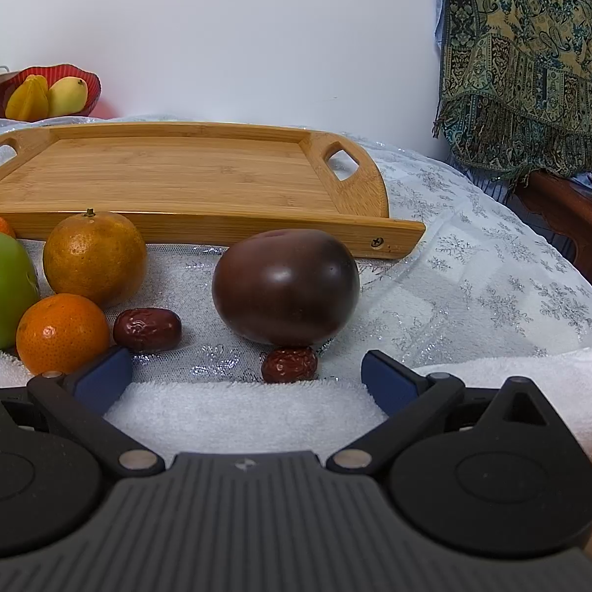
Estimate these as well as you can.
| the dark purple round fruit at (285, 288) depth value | 13.9 centimeters |
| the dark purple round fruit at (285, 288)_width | 6.2 centimeters |
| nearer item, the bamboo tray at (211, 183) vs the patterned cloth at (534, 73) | the bamboo tray |
